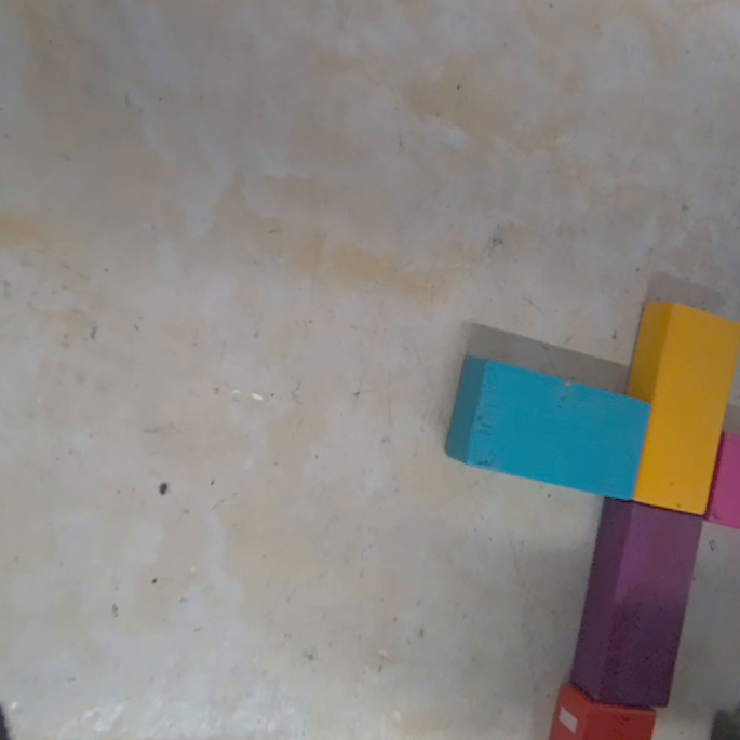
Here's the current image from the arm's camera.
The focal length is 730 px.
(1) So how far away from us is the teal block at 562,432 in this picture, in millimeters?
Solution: 217 mm
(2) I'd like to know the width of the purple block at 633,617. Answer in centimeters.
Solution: 3.1 cm
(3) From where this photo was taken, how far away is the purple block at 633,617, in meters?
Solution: 0.226 m
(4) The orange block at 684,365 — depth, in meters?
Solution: 0.230 m
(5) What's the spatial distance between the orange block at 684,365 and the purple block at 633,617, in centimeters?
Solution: 7.5 cm
